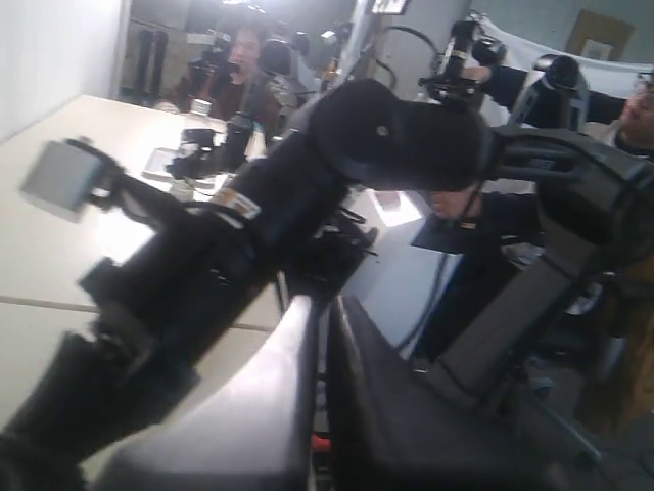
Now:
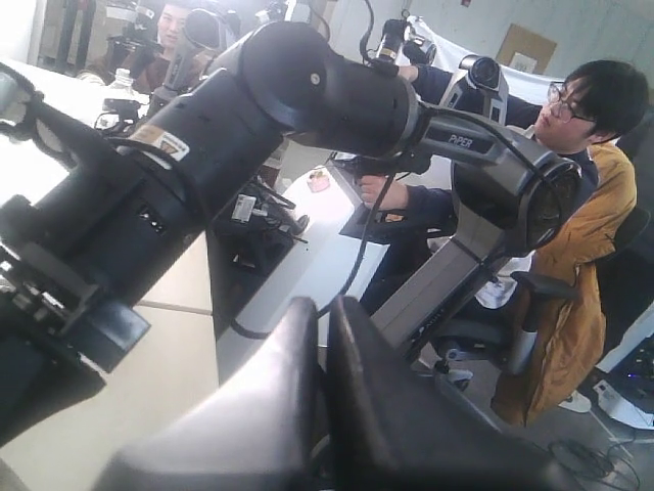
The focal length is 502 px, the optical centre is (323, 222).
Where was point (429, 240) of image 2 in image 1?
[505, 247]
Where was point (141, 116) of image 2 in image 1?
[218, 144]
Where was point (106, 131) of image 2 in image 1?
[185, 161]
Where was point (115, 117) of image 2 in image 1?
[194, 146]
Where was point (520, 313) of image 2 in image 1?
[606, 318]
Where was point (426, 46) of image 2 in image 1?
[496, 46]
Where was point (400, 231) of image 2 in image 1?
[473, 239]
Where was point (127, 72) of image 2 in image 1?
[203, 102]
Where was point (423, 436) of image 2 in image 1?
on the gripper
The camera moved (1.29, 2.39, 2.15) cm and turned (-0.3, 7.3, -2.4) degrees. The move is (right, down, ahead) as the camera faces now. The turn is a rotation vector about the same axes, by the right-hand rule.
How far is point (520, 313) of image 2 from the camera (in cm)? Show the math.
Match in image 1: (606, 318)
Lens distortion: small
Without the rotation = (606, 318) rotated by (0.3, -7.3, 2.4) degrees = (523, 319)
Parallax in y = 319 − 313 = 6 px, too small to triangulate
Depth by eye ≈ 128.4 cm
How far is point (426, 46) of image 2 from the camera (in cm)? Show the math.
Match in image 1: (496, 46)
Lens distortion: small
Without the rotation = (496, 46) rotated by (0.3, -7.3, 2.4) degrees = (434, 55)
Parallax in y = 55 − 46 = 9 px, too small to triangulate
Depth by eye ≈ 134.7 cm
